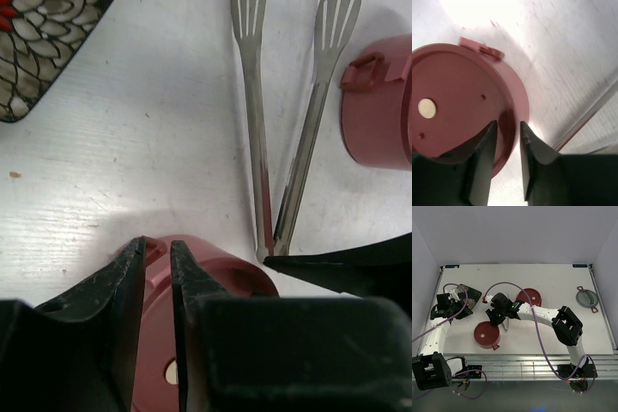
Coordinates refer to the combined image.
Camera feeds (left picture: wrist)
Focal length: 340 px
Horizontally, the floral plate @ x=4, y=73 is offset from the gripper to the left.
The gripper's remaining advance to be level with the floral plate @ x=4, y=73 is 10.5 cm.
